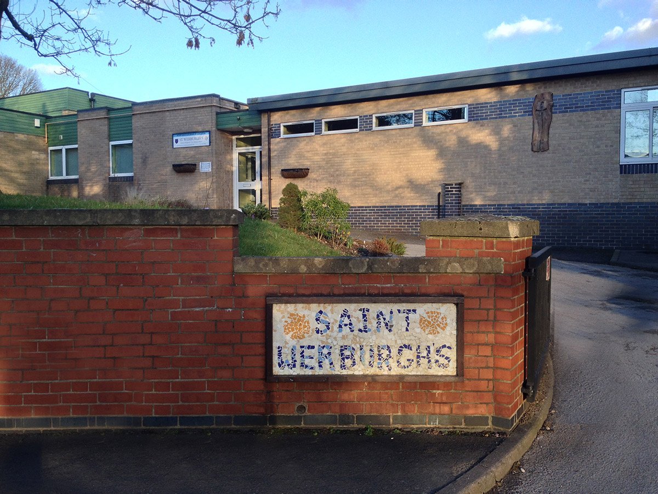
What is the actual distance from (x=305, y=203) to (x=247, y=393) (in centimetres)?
967

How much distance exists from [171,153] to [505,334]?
75.5 feet

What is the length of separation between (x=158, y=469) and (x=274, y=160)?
2000 cm

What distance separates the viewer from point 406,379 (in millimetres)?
4645

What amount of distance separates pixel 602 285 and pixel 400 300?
847 cm

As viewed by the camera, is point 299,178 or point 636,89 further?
point 299,178

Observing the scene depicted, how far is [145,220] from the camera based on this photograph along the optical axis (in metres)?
4.52

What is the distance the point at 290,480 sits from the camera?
3740 mm

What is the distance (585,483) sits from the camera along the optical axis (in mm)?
3908

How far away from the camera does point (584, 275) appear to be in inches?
504

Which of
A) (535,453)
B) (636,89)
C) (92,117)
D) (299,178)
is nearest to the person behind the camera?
(535,453)

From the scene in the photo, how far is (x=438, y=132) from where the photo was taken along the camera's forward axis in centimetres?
2006

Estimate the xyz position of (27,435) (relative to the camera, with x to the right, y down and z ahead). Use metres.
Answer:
(-2.25, 1.40, 4.53)

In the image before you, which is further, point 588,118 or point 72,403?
point 588,118

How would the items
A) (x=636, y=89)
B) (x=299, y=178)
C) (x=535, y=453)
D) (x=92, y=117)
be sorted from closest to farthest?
(x=535, y=453)
(x=636, y=89)
(x=299, y=178)
(x=92, y=117)

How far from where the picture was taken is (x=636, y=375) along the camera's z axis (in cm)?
614

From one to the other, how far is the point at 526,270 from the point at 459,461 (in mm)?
1705

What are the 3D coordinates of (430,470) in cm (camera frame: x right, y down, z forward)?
(65, 143, 389)

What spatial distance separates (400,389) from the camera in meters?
4.69

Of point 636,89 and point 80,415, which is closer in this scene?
point 80,415

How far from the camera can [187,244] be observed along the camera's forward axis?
459cm

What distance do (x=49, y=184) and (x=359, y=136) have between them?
17.9 metres

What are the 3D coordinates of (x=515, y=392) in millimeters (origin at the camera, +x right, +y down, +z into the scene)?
(1460, 1137, 4766)
